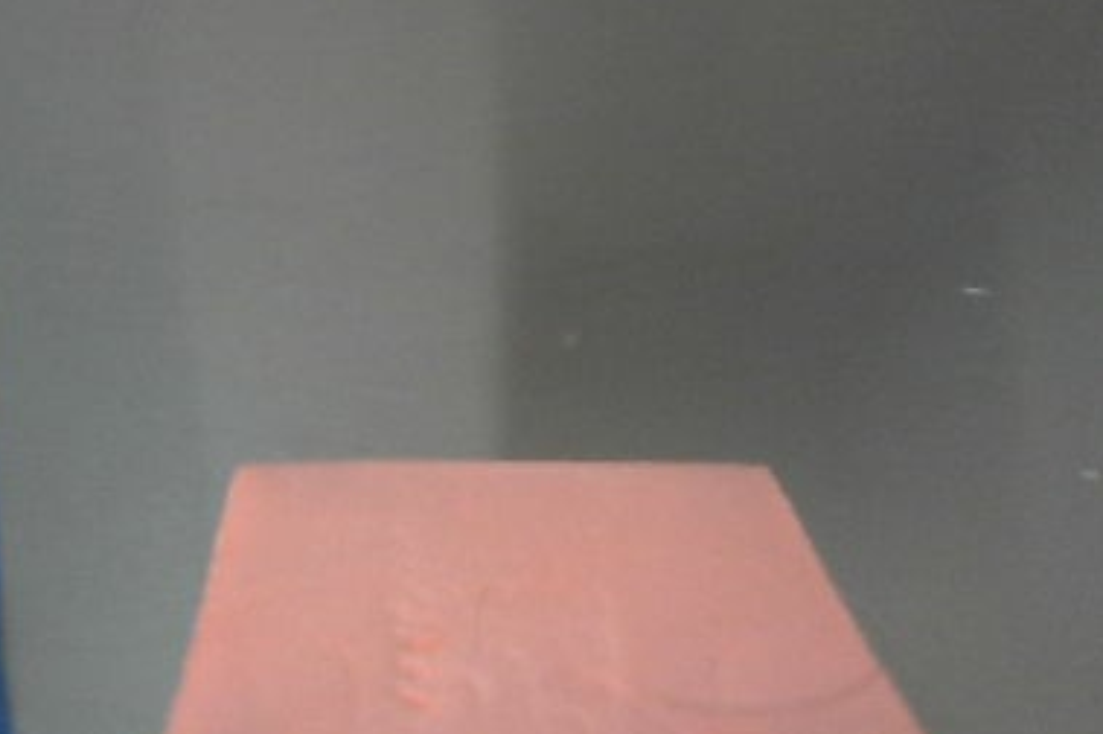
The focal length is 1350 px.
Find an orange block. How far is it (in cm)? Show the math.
Location: (507, 715)
Opposite edges: (173, 713), (909, 713)
Apparent size = 909 - 173 = 736 px
Actual size ≈ 6.1 cm
Distance = focal length · actual size / apparent size = 1350 · 6.1 / 736 = 11.2 cm
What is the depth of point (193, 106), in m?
0.241
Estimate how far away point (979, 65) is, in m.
0.236
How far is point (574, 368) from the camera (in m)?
0.243
